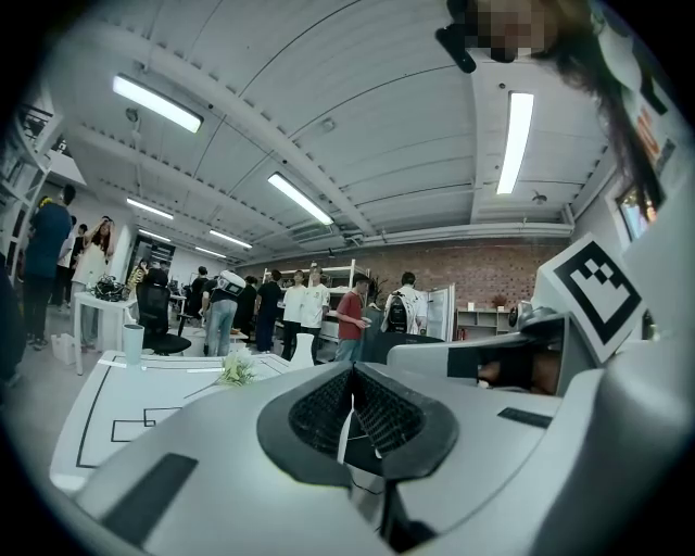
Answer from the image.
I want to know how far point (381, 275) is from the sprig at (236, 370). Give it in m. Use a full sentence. In the real scene, point (381, 275) and the sprig at (236, 370) are separated by 2.96 m, point to point.
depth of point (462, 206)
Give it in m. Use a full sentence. Relative to the camera, point (462, 206) sits at a depth of 2.25 m.
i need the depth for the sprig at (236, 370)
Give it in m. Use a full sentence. From the lens, the sprig at (236, 370) is about 0.42 m away.
